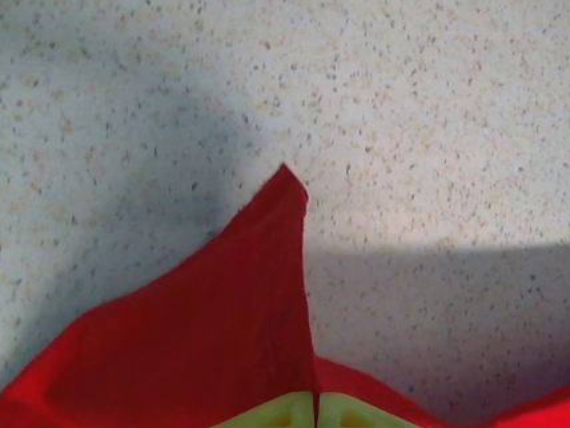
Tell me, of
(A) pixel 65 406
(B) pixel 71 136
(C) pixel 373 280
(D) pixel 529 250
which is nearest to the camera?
(A) pixel 65 406

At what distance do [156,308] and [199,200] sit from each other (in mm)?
59

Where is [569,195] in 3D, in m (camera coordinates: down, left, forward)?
(-0.013, -0.191, 0.338)

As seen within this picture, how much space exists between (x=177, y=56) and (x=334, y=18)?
97 millimetres

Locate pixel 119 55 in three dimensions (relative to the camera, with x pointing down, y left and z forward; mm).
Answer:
(-79, 82, 263)

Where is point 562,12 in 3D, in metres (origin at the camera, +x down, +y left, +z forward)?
(-0.145, -0.200, 0.366)

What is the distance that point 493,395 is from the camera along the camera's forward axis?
293mm

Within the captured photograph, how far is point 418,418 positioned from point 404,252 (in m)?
0.090

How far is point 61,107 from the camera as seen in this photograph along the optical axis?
0.251m

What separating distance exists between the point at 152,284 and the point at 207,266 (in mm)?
29

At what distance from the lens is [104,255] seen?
24.4cm

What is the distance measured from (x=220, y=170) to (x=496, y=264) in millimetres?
176

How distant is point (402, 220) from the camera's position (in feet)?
0.971

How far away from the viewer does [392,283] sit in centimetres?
28.7

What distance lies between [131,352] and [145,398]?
2.0 cm

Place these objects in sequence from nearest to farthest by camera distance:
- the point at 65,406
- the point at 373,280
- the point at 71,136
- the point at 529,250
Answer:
the point at 65,406 → the point at 71,136 → the point at 373,280 → the point at 529,250

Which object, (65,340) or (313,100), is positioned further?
(313,100)

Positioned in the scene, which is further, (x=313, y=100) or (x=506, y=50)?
(x=506, y=50)

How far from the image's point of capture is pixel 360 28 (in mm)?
310

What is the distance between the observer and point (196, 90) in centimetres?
27.2

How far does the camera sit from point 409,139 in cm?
30.7

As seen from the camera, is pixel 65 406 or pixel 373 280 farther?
pixel 373 280

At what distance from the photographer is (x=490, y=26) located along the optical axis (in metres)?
0.343
